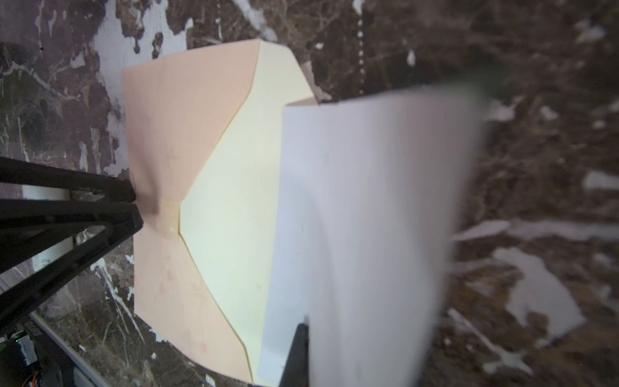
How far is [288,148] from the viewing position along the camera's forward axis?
9.2 centimetres

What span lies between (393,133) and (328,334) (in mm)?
81

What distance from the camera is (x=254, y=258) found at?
107 millimetres

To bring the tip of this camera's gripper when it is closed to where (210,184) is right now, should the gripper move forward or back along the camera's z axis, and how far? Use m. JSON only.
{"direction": "forward", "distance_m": 0.020}

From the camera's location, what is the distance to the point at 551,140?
58 millimetres

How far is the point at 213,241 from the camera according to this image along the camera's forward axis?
0.389 ft

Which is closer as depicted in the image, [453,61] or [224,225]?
[453,61]

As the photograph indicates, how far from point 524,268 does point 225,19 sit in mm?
144

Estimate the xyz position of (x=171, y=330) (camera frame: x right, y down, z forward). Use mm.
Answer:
(-94, 87, 148)

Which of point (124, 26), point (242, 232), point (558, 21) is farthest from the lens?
point (124, 26)

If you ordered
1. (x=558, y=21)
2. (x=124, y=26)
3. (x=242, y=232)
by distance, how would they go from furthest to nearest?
(x=124, y=26) > (x=242, y=232) > (x=558, y=21)

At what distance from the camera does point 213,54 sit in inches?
4.11

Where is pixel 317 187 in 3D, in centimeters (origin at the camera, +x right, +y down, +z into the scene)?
(0.4, -0.2, 8.8)

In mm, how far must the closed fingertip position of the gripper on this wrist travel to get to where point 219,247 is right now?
57

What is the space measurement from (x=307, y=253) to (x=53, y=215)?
111 millimetres

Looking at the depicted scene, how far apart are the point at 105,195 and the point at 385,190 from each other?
0.543 ft

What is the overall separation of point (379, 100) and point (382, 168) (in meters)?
0.022

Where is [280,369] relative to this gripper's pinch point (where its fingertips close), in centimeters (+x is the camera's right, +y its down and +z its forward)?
(-1.3, 3.2, 1.4)

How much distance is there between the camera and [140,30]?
127 millimetres

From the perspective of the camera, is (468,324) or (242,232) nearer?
(468,324)

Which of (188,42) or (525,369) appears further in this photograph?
(188,42)

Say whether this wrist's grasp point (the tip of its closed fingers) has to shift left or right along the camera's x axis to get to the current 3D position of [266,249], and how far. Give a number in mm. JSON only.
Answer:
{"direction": "left", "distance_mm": 19}

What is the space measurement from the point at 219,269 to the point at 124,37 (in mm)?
146

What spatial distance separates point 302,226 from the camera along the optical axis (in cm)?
9.3

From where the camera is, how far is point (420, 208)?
73mm

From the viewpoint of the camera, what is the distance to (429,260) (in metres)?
0.074

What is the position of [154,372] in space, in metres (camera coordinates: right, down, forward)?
(-0.120, 0.130, 0.168)
